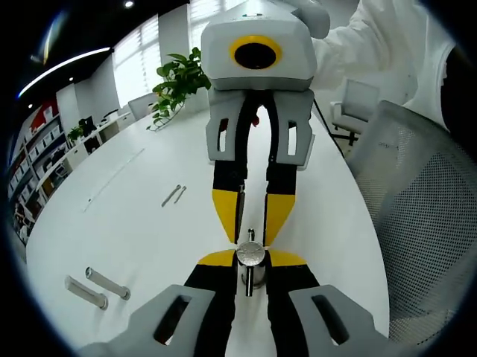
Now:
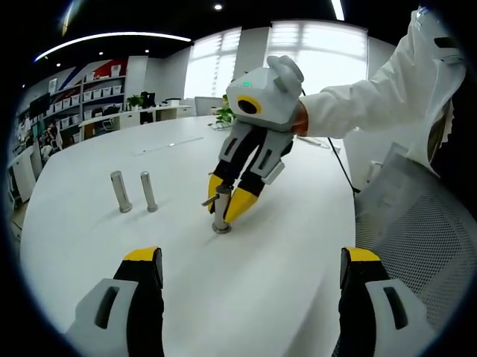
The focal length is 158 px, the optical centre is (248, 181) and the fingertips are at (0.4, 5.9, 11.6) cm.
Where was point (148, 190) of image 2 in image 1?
[102, 281]
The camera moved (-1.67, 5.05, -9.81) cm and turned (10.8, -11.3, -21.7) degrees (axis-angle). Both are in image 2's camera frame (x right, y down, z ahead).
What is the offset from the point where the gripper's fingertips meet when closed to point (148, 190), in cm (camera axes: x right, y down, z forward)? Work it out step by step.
Same point in image 1: (102, 281)
Lens distortion: too large to triangulate
Estimated depth ~ 19.6 cm
Right of the camera ~ -14.6 cm
Down from the camera ~ 1.3 cm
From the fingertips = (right, down, depth) - fingertips = (-14.6, 1.3, 19.6) - (0.4, 5.9, 11.6) = (-15.0, -4.6, 8.0) cm
Between the fingers? no
